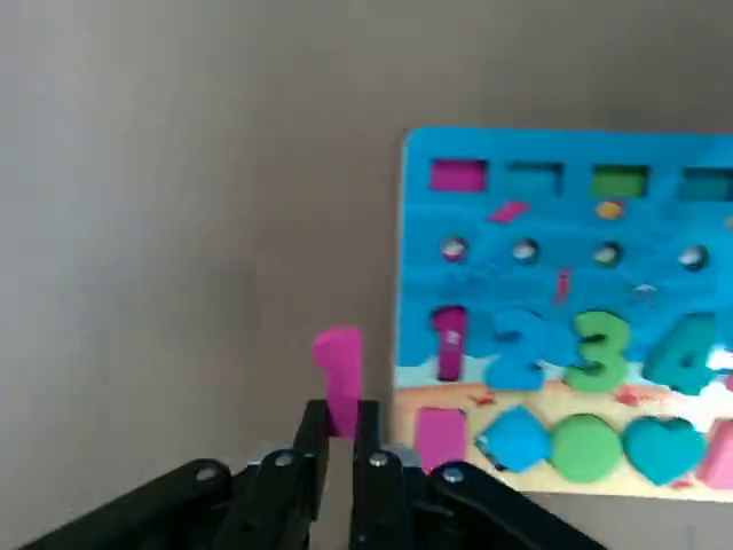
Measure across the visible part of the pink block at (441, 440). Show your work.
Physical size ≈ 2.6 cm
Edge pixels: (415, 440), (466, 440)
Apparent size = 466 - 415 = 51 px
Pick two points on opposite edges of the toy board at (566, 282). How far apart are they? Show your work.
Physical size ≈ 17.8 cm
Edge pixels: (562, 491), (569, 130)
Apparent size = √((569 - 562)² + (491 - 130)²) = 361 px
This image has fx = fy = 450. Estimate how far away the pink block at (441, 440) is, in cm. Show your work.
Depth = focal length × physical size / apparent size = 450 × 2.6 / 51 = 22.9 cm
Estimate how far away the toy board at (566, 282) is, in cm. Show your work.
Depth = focal length × physical size / apparent size = 450 × 17.8 / 361 = 22.2 cm
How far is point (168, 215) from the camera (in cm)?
21.0
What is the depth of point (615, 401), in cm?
21.6
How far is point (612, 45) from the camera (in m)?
0.187
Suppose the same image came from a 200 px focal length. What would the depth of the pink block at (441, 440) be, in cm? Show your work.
Depth = focal length × physical size / apparent size = 200 × 2.6 / 51 = 10.2 cm
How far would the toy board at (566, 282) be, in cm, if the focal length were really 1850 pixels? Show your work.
Depth = focal length × physical size / apparent size = 1850 × 17.8 / 361 = 91.2 cm
